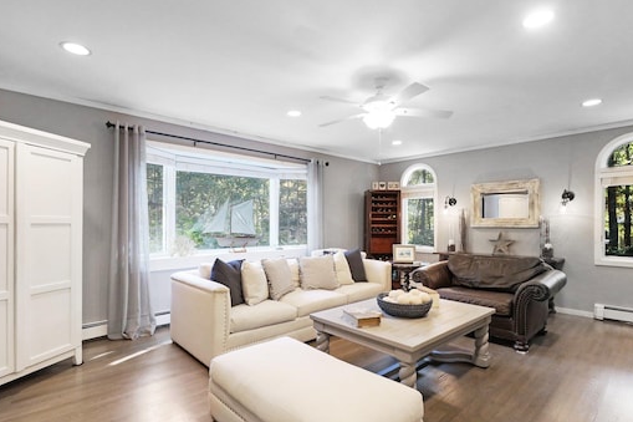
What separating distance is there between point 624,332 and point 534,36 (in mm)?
3535

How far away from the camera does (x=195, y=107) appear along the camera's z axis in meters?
3.59

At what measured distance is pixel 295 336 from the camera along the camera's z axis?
10.4 feet

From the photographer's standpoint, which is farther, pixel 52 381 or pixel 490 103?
pixel 490 103

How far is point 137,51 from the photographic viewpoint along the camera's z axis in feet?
7.99

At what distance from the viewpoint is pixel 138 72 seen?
2.77 metres

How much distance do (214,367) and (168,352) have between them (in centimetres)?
148

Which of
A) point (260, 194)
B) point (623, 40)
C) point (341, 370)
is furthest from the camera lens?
point (260, 194)

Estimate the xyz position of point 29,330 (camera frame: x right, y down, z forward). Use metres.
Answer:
(-2.14, 0.89, 2.35)

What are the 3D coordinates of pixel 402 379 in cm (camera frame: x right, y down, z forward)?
(56, 110, 209)

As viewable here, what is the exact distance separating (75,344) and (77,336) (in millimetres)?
62

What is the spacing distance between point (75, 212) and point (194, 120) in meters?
1.79

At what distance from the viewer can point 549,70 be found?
9.02ft

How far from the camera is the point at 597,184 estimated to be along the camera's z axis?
4335mm

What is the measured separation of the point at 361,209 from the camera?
6.35m

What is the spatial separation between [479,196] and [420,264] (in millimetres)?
1453

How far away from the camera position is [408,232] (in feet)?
20.7

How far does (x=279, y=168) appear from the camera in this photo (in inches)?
207

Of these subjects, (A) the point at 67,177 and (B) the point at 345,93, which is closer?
(A) the point at 67,177

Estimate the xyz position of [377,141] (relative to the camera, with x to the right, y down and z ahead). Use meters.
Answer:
(0.94, -1.06, 5.18)

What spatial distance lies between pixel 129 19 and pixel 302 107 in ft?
6.10

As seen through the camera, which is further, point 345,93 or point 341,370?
point 345,93

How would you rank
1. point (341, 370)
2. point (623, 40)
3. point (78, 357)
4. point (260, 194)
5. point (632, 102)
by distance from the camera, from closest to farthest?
point (341, 370)
point (623, 40)
point (78, 357)
point (632, 102)
point (260, 194)
